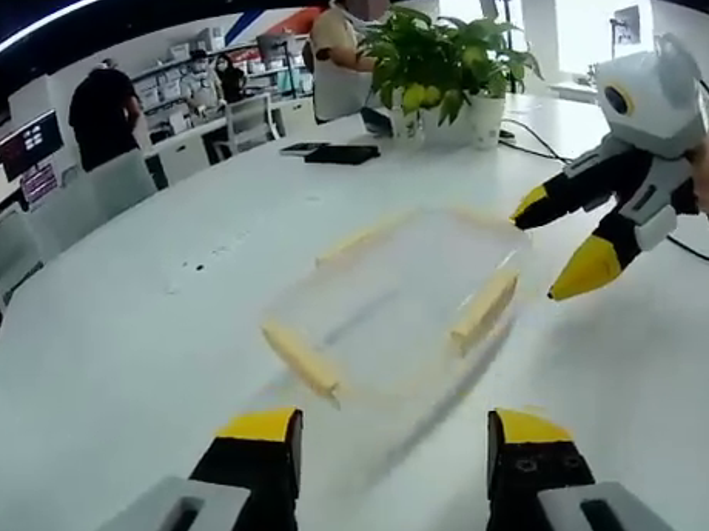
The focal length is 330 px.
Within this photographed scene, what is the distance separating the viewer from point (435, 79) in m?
0.542

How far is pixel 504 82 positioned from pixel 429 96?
18.0 cm

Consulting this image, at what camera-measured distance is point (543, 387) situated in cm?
18.3

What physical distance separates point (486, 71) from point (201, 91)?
14.449 ft

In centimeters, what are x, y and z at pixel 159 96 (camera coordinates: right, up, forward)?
(-325.8, 267.5, 406.3)

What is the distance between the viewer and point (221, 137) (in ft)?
9.225

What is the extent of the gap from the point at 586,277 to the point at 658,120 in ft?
0.359

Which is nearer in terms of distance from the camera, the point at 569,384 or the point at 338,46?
the point at 569,384

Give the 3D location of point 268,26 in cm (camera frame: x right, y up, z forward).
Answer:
(-176.4, 440.9, 475.3)

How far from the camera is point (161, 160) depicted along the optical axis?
2.350 m

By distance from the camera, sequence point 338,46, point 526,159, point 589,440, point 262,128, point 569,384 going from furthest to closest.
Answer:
1. point 262,128
2. point 338,46
3. point 526,159
4. point 569,384
5. point 589,440

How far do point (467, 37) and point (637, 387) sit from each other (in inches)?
24.84

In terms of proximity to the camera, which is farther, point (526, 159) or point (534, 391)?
point (526, 159)

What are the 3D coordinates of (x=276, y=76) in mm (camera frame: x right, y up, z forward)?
(-1252, 2814, 4217)

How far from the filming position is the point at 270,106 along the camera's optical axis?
2.964 m

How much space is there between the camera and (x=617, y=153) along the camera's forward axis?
0.174 meters

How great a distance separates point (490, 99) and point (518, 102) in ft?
2.940

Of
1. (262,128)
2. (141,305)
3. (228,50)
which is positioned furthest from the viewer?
(228,50)

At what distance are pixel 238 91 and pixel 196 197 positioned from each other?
4086 mm

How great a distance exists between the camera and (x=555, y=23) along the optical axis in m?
3.676

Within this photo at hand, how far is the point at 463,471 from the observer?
0.152 meters

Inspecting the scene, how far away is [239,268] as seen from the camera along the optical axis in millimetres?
372

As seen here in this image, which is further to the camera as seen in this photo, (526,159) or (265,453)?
(526,159)
